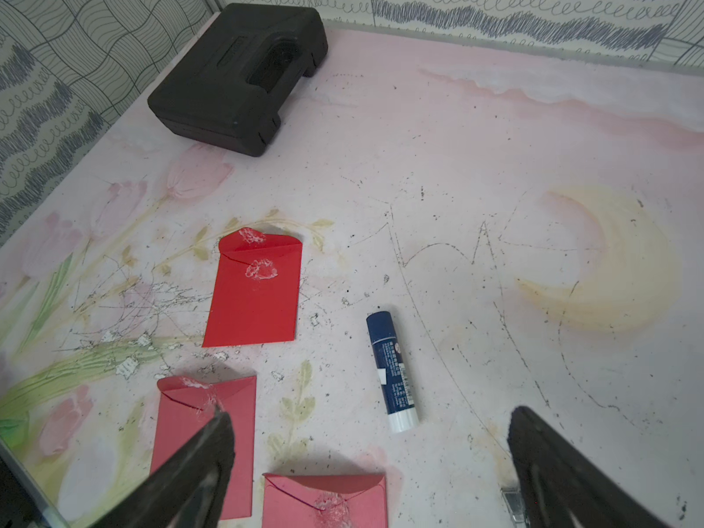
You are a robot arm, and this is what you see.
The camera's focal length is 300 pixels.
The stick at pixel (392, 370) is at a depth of 26.3 cm.
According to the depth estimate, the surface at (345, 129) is 42.2 cm from the camera.
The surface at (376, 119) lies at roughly 41.6 cm from the camera.
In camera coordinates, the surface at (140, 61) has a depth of 59.9 cm.
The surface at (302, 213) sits 38.4 cm from the camera.
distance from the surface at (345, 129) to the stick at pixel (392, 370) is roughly 31.5 cm
